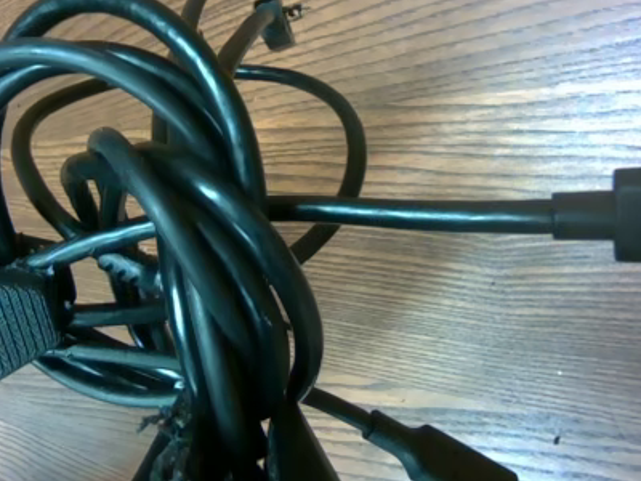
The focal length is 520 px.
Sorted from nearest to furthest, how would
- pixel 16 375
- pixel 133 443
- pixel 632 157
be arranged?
1. pixel 632 157
2. pixel 133 443
3. pixel 16 375

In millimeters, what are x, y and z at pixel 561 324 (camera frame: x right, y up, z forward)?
(118, -41, 276)

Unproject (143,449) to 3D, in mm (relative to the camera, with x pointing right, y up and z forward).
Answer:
(-145, -170, 411)

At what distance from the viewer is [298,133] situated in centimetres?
33.5

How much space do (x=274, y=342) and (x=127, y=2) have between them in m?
0.06

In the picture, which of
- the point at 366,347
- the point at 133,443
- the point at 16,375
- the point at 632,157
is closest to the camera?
the point at 632,157

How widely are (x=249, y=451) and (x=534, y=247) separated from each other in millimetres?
231

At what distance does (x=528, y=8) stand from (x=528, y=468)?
23.5cm

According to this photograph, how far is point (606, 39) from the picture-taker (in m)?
0.26

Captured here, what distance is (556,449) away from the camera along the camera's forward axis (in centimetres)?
27.9

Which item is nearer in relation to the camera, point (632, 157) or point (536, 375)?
point (632, 157)

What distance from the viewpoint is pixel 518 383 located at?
0.936ft

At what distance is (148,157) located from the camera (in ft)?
0.27

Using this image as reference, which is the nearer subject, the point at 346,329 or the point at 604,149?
the point at 604,149

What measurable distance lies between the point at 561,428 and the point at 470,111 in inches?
6.61

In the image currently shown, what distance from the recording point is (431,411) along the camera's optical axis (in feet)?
1.00

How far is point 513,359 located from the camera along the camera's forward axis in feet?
0.94

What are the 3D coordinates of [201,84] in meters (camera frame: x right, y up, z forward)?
(-0.019, 0.025, 0.082)

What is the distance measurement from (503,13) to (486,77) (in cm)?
3.3

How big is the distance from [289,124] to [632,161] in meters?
0.19

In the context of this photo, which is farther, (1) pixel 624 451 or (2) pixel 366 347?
(2) pixel 366 347

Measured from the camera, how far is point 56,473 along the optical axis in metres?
0.47

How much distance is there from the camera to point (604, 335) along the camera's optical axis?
26.8 cm
